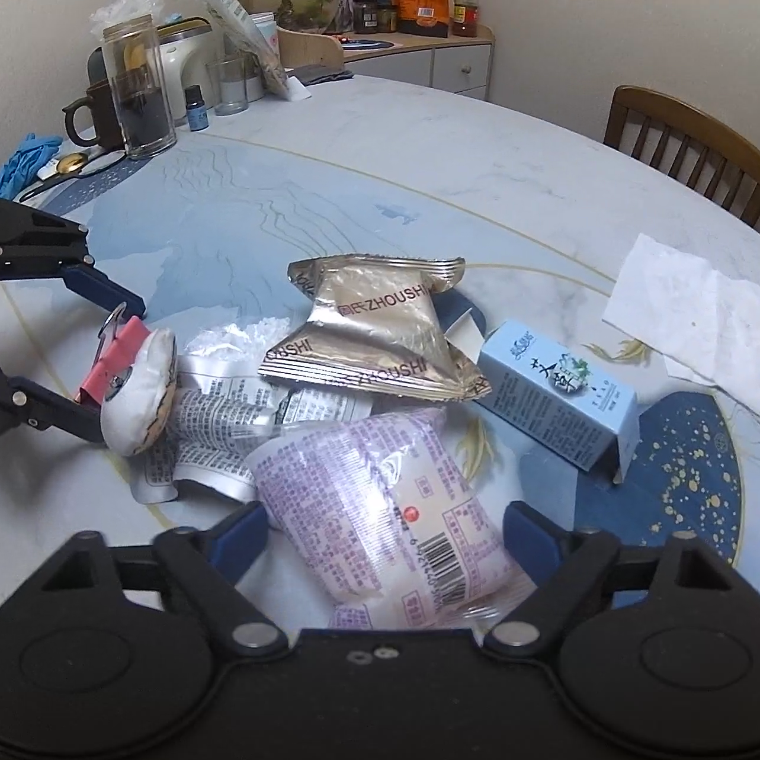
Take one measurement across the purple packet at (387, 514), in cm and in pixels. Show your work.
Real size ~ 6.0 cm
Endpoints: (304, 560), (462, 474)
Size in pixels = sqrt((462 - 304)**2 + (560 - 474)**2) = 180 px
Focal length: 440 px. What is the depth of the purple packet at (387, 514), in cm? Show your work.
Distance from the camera = focal length * real size / size in pixels = 440 * 6.0 / 180 = 14.7 cm
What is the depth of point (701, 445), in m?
0.201
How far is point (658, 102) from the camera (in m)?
0.713
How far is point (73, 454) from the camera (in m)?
0.188
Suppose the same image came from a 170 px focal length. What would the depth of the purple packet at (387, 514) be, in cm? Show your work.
Distance from the camera = focal length * real size / size in pixels = 170 * 6.0 / 180 = 5.7 cm
